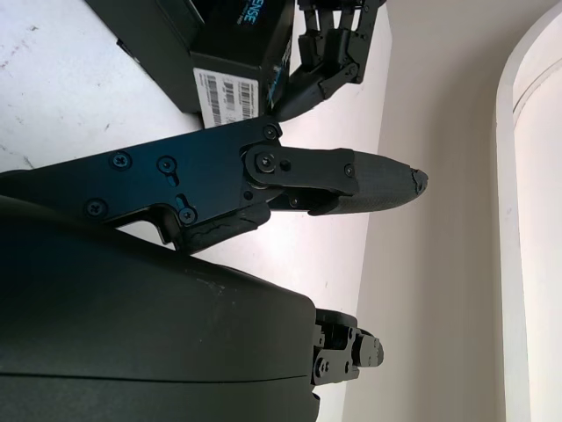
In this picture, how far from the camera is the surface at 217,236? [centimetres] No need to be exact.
8 cm

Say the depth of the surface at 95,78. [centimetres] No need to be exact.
17 cm

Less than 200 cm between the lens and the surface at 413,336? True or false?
true

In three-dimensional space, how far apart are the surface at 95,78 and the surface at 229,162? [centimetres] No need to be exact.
13 cm

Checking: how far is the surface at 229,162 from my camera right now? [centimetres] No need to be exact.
9 cm

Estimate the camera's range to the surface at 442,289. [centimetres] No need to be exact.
63 cm

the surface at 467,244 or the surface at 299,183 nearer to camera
the surface at 299,183

